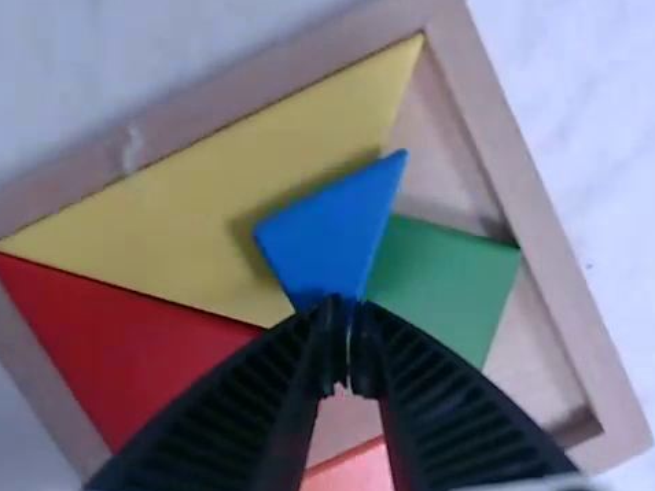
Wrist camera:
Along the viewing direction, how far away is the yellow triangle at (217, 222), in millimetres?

Roughly 130 mm

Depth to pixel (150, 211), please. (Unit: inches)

Roughly 5.1 in

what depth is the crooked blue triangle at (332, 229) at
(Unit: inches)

Roughly 4.9 in

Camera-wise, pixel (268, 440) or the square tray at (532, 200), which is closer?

Pixel (268, 440)

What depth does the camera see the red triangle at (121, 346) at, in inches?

Roughly 5.3 in

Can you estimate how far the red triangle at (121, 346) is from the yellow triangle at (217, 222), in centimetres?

Roughly 3.3 cm

